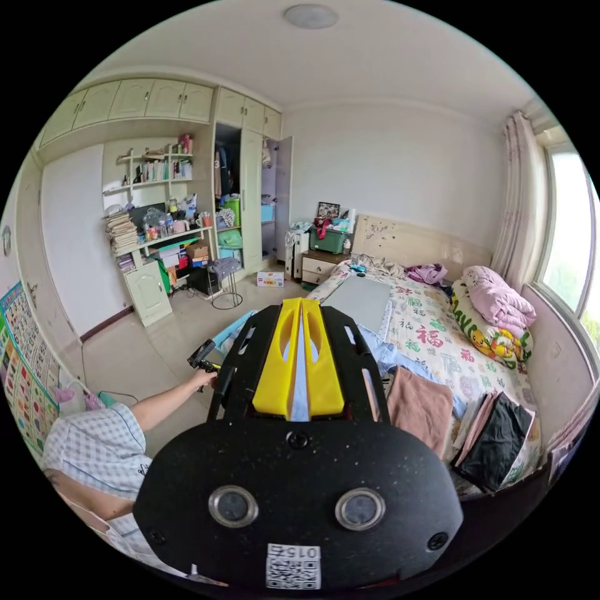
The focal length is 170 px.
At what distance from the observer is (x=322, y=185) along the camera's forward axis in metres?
3.530

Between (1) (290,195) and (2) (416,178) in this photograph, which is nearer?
(2) (416,178)

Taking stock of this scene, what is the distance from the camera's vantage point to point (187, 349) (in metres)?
2.191

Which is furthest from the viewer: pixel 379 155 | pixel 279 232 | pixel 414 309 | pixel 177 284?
pixel 279 232

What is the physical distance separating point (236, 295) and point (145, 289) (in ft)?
5.939

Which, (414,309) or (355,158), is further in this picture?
(355,158)

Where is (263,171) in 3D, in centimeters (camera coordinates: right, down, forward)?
(-94.3, -338.9, 369.9)

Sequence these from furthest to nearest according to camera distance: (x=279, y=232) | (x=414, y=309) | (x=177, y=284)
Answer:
(x=279, y=232), (x=177, y=284), (x=414, y=309)

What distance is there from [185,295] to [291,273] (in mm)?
2511

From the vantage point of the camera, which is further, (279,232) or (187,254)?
(279,232)

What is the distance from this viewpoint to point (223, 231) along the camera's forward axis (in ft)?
11.271

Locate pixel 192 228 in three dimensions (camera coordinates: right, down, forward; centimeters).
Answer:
(-206.2, -144.0, 280.2)

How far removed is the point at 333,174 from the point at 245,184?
1967 mm

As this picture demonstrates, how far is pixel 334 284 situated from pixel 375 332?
1.110 m

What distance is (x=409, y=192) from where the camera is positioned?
8.995ft

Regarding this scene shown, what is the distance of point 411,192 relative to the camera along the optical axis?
2709mm

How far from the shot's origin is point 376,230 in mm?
3382

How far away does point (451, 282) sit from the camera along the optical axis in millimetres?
2750

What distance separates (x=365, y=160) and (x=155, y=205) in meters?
4.254

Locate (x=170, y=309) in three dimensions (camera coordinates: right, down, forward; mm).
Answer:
(-2452, 94, 2803)

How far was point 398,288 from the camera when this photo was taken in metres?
2.578

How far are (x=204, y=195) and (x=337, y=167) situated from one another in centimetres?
289.9

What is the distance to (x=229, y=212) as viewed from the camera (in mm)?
3270
